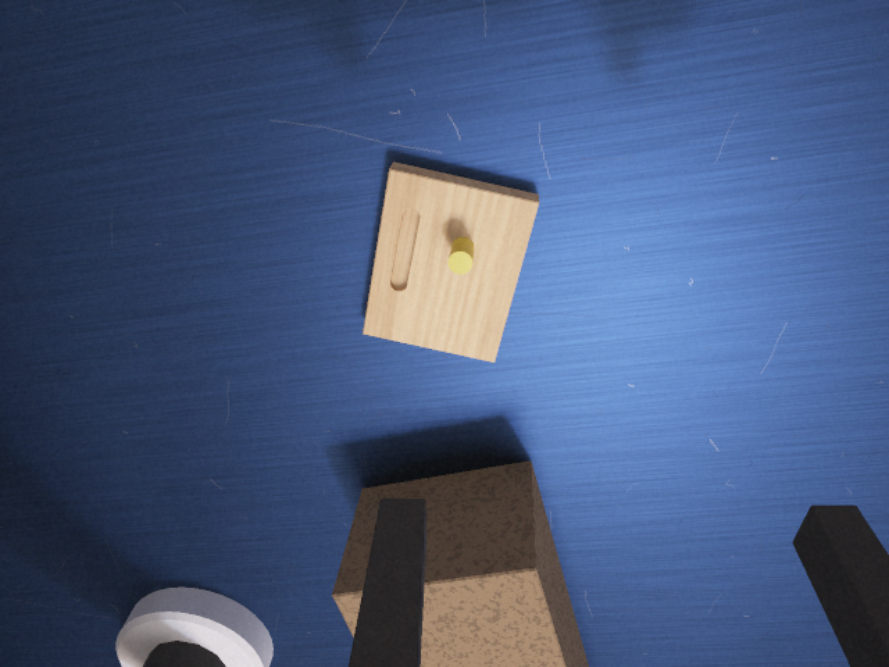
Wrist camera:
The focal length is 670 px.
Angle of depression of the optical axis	61°
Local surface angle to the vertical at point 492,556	0°
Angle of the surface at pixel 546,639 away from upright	89°
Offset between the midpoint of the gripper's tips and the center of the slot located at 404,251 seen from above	64 millimetres
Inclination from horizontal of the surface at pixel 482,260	0°
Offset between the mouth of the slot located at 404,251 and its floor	4 millimetres
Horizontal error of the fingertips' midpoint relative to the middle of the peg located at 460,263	41 millimetres
